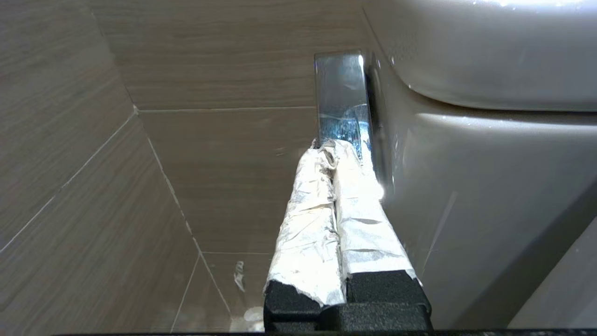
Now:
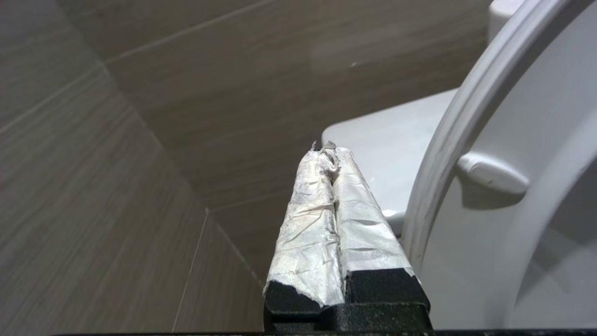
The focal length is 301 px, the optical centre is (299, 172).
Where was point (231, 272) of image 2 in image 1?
[89, 169]
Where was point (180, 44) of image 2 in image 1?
out of view
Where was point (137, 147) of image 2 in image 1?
out of view
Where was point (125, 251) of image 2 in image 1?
out of view
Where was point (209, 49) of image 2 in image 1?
out of view
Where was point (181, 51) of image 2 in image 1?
out of view
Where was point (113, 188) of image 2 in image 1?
out of view
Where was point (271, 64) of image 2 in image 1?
out of view
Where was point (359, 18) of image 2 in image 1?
out of view
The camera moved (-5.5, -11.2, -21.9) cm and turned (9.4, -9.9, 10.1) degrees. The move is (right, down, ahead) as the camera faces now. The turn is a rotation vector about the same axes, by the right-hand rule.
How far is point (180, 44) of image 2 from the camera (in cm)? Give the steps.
Same point in image 1: out of view, so can't triangulate
Depth by eye: about 42.5 cm
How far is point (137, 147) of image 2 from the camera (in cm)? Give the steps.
Same point in image 1: out of view, so can't triangulate
Depth by eye: about 45.7 cm
